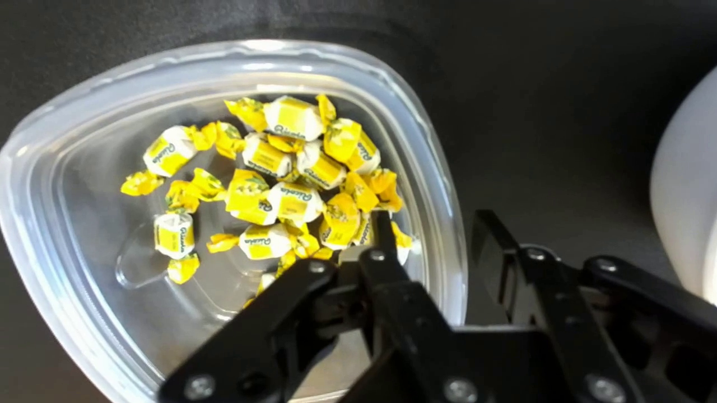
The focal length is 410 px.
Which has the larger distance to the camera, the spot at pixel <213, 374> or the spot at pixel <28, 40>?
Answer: spot at pixel <28, 40>
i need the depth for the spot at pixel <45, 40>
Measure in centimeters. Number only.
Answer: 18.4
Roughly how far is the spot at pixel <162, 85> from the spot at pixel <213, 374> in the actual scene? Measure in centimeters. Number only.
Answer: 11.1
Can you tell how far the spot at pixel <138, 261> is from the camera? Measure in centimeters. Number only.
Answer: 19.9
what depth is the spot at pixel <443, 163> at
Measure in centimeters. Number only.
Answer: 17.7
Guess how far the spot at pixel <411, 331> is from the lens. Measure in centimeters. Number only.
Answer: 8.7
